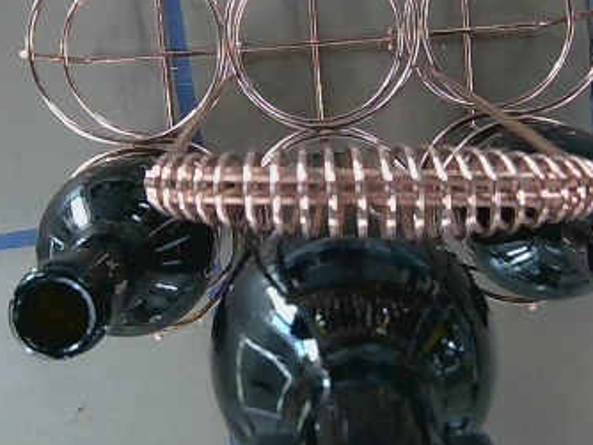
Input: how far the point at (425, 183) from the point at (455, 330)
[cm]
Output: Around 5.2 cm
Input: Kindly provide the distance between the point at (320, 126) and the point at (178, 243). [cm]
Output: Around 17.6 cm
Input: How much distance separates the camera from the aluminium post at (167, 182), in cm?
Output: This image doesn't seem to have an aluminium post in it.
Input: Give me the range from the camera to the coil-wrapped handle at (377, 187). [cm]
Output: Around 15.7 cm
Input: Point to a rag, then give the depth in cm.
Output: I'd need a view that shows the rag, and this one doesn't.
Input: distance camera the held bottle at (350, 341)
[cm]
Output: Around 18.0 cm
